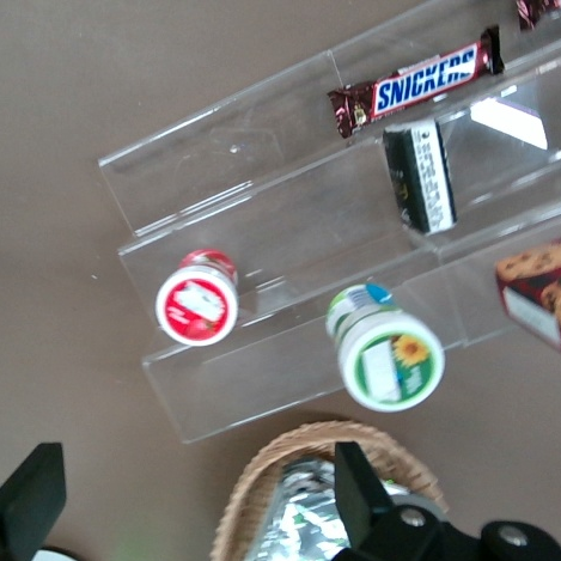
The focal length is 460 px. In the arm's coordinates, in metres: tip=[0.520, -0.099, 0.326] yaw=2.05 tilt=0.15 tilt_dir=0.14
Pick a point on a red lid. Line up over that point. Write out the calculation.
Red lid: at (196, 304)
Where the gripper would land: (228, 302)
Offset right in the picture ≈ -0.021 m
Offset up in the picture ≈ 0.000 m
Picture right, in the arm's axes = (cos(yaw), sin(yaw)) = (cos(2.05), sin(2.05)) = (-0.461, 0.887)
Picture up, in the arm's axes = (-sin(yaw), cos(yaw)) = (-0.887, -0.461)
Move = offset right * picture right + offset up * picture up = -0.021 * (-0.461, 0.887) + 0.000 * (-0.887, -0.461) = (0.010, -0.019) m
Target = tip + move = (0.520, -0.099) + (0.010, -0.019) = (0.530, -0.118) m
Distance to move = sqrt(0.010^2 + (-0.019)^2) = 0.021 m
Lined up before the move (within 0.02 m)? 0.021 >= 0.02, so no
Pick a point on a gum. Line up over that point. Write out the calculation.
Gum: at (390, 354)
Where the gripper would land: (228, 302)
Offset right in the picture ≈ 0.092 m
Offset up in the picture ≈ -0.010 m
Picture right, in the arm's axes = (cos(yaw), sin(yaw)) = (cos(2.05), sin(2.05)) = (-0.461, 0.887)
Picture up, in the arm's axes = (-sin(yaw), cos(yaw)) = (-0.887, -0.461)
Move = offset right * picture right + offset up * picture up = 0.092 * (-0.461, 0.887) + (-0.010) * (-0.887, -0.461) = (-0.034, 0.086) m
Target = tip + move = (0.520, -0.099) + (-0.034, 0.086) = (0.486, -0.013) m
Distance to move = sqrt((-0.034)^2 + 0.086^2) = 0.092 m
Lined up before the move (within 0.02 m)? 0.092 >= 0.02, so no
